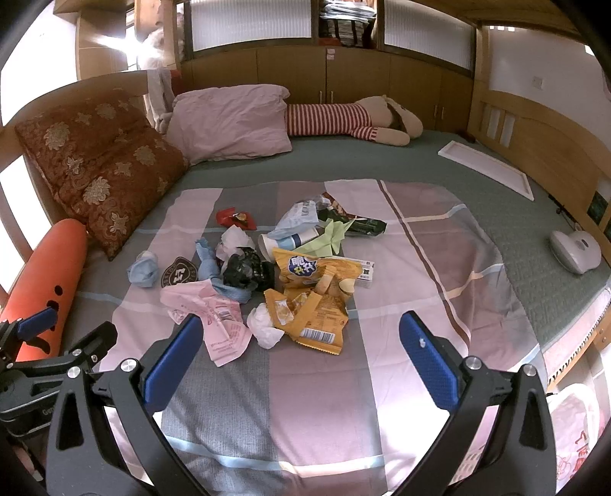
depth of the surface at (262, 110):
80.4 centimetres
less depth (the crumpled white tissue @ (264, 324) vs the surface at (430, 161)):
the crumpled white tissue @ (264, 324)
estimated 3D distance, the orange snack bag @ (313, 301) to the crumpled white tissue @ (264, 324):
7.2 centimetres
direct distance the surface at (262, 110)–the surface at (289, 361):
87.9 centimetres
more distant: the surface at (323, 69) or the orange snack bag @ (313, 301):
the surface at (323, 69)
